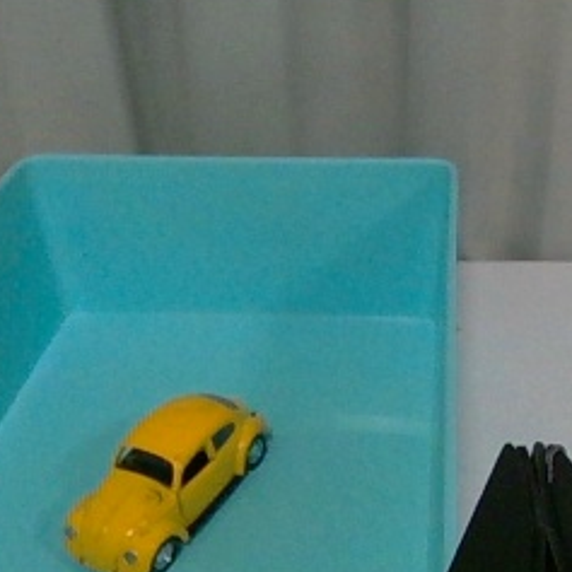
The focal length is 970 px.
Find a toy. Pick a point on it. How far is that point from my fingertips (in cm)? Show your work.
Where the fingertips would meet: at (510, 451), depth ~ 10.2 cm
Toy: at (182, 457), depth ~ 41.2 cm
Ahead = object depth - fingertip depth = 41.2 - 10.2 = 31.0 cm
Right of the fingertips ~ -11.3 cm
Down from the fingertips ~ 6.8 cm
Total distance = sqrt(ahead**2 + right**2 + down**2) = sqrt(31.0**2 + (-11.3)**2 + 6.8**2) = 33.7 cm
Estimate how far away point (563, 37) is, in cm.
54.4
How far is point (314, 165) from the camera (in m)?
0.518
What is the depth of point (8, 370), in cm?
49.8
